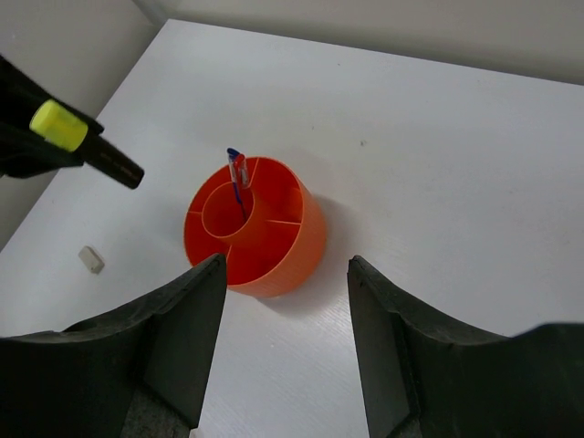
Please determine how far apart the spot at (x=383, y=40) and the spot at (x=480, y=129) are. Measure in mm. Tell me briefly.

The straight-line distance between the spot at (x=383, y=40) and the spot at (x=480, y=129) is 202 mm.

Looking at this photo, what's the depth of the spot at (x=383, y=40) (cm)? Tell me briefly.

The camera is separated from the spot at (x=383, y=40) by 51.5 cm.

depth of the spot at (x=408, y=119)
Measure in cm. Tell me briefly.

Relative to the camera, the spot at (x=408, y=119) sits at a depth of 45.8 cm.

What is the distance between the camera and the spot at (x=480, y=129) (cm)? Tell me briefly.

The spot at (x=480, y=129) lies at roughly 41.7 cm from the camera.

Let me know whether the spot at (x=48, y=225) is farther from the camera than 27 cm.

Yep

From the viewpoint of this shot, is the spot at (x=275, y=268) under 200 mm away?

Nope

